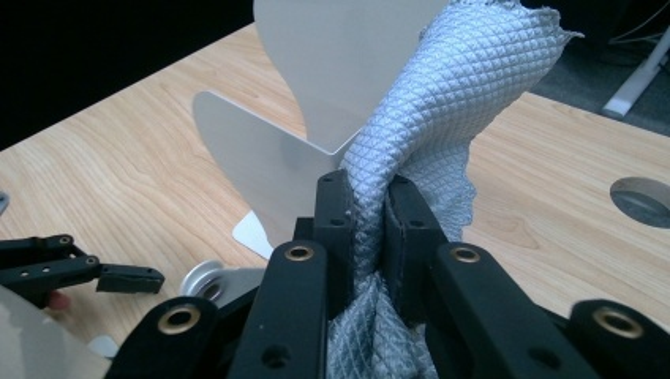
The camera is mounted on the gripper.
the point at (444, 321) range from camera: 6.9 cm
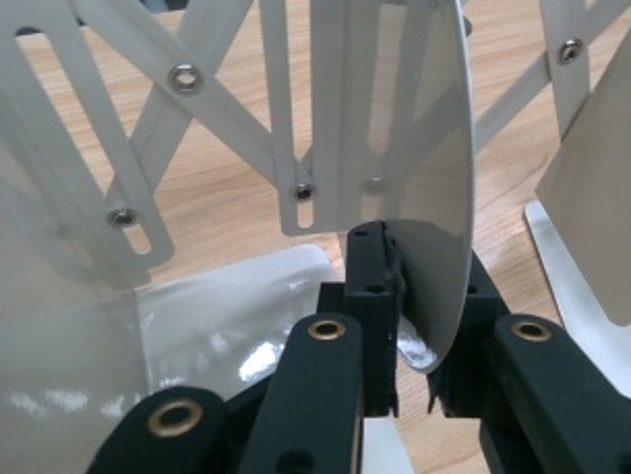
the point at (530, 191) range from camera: 23.8 cm
